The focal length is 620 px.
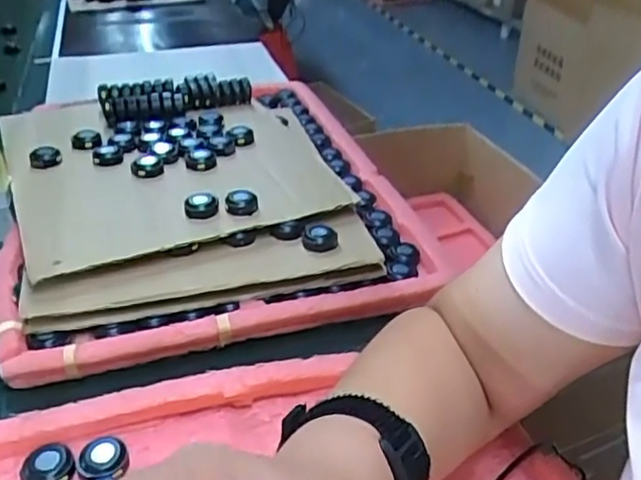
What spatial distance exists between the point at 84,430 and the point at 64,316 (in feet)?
0.350

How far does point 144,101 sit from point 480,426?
0.542 meters

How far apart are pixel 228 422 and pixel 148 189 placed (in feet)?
0.900

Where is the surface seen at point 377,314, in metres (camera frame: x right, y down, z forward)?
(0.049, 0.064, 0.537)

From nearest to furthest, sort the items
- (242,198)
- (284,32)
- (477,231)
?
(242,198)
(477,231)
(284,32)

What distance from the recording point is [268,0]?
2.053 metres

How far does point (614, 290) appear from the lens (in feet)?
0.948

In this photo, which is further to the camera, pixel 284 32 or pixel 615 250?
pixel 284 32

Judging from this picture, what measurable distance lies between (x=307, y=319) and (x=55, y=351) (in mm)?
195

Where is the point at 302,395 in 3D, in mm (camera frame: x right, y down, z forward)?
(-13, 112, 449)

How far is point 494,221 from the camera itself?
46.36 inches

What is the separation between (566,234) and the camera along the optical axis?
0.998 feet

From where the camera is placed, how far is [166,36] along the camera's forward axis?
124.2 cm

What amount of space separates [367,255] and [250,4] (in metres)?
1.624

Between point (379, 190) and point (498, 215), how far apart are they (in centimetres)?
56.6

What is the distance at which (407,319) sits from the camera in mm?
403

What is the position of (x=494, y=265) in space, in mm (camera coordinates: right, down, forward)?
(102, 15, 363)

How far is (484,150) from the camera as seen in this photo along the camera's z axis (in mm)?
1152

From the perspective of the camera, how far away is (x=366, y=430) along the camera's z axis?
0.277 m

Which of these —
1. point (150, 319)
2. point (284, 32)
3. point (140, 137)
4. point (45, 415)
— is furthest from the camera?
point (284, 32)

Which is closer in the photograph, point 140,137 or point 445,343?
point 445,343

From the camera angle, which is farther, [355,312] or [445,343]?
[355,312]

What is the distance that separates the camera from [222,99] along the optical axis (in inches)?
30.05
